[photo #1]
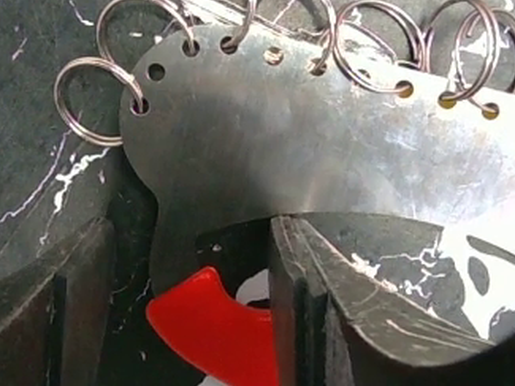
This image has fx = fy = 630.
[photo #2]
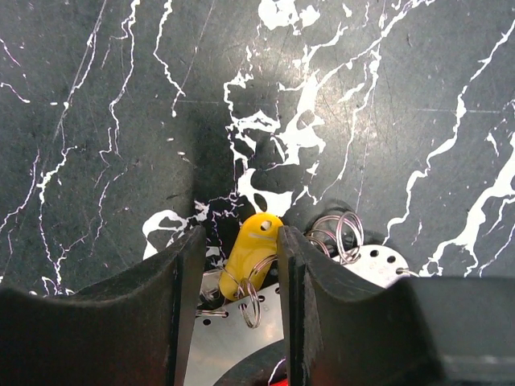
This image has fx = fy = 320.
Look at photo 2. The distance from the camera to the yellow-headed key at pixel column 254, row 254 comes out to 147 mm.
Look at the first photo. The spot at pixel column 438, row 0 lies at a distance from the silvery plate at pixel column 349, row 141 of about 39 mm.
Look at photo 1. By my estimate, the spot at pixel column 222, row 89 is 146 mm from the camera.
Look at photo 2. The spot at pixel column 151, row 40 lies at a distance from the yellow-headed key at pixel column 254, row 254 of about 103 mm.
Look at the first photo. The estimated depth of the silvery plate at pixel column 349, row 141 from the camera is 149 mm.
